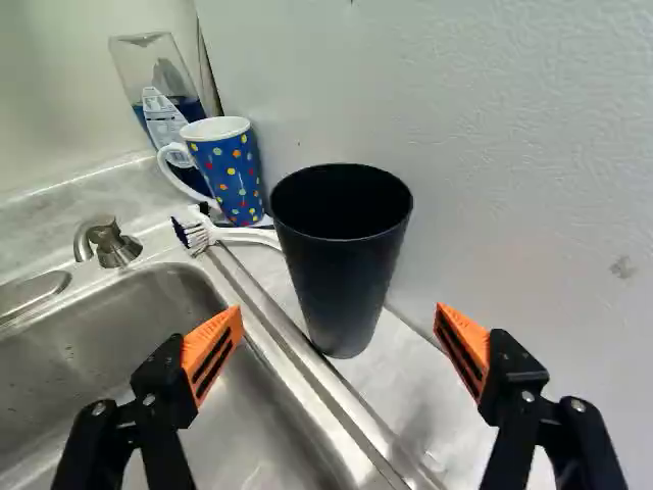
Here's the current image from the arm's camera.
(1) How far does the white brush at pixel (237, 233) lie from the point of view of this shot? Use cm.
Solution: approximately 34.3 cm
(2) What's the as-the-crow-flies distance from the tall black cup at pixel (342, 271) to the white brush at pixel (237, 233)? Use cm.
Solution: approximately 24.7 cm
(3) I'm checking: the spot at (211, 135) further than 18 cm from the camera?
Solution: yep
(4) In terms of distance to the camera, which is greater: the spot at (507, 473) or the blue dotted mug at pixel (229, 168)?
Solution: the blue dotted mug at pixel (229, 168)
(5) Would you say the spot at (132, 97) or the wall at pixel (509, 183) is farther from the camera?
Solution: the spot at (132, 97)
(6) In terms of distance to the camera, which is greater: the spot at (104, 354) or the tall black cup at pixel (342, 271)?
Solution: the spot at (104, 354)
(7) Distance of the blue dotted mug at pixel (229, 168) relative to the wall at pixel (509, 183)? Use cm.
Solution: approximately 31.4 cm
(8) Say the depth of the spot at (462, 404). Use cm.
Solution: approximately 21.4 cm
